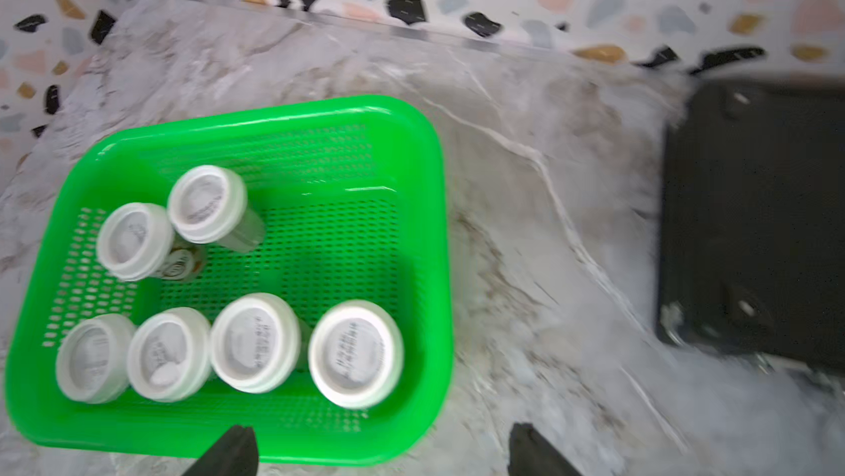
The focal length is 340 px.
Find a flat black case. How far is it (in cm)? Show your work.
Location: (766, 220)
Edges: (762, 355), (769, 80)
Size in the image = sqrt((769 - 762)**2 + (355 - 80)**2) = 275 px
True size ~ 20.0 cm
Distance from the camera = focal length * true size / size in the image = 340 * 20.0 / 275 = 24.7 cm
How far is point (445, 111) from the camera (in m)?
0.389
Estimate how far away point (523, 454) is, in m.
0.086
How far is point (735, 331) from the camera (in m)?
0.223
